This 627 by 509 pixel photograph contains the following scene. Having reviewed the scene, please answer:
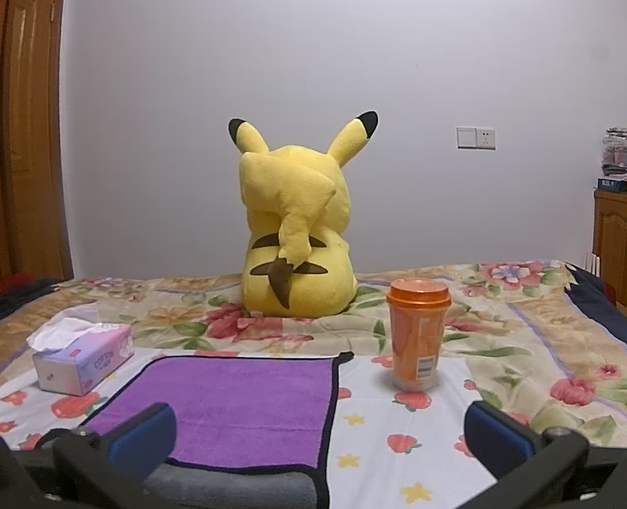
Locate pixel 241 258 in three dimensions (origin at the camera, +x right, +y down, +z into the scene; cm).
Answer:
(-31.8, 1.7, 192.3)

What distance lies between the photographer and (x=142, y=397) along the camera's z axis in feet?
1.687

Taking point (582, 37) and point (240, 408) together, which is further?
point (582, 37)

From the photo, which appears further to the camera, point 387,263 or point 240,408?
point 387,263

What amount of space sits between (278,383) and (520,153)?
1607mm

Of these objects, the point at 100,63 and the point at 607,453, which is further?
the point at 100,63

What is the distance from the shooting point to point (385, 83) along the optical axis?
5.664 ft

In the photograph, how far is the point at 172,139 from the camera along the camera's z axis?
6.075 feet

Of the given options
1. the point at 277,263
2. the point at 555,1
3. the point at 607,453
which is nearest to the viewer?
the point at 607,453

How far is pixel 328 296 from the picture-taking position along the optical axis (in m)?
0.863

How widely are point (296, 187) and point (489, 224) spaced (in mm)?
1245

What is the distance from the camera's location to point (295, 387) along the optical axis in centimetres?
54.4

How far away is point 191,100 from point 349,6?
2.620 ft

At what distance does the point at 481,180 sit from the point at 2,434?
182.1cm

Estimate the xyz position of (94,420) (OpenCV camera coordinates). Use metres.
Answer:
(-0.265, 0.192, 0.451)

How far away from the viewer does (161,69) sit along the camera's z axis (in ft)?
5.899

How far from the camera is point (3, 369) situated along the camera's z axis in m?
0.609

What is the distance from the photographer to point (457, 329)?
0.767 meters

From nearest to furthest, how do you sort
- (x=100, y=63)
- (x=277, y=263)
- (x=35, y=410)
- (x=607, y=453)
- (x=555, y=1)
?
(x=607, y=453) → (x=35, y=410) → (x=277, y=263) → (x=555, y=1) → (x=100, y=63)

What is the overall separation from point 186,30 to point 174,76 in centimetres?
22.7

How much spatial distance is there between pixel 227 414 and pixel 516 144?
5.580 ft

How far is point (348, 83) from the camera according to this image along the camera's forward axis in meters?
1.742

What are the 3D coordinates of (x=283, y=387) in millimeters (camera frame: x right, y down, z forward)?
(-39, 171, 545)
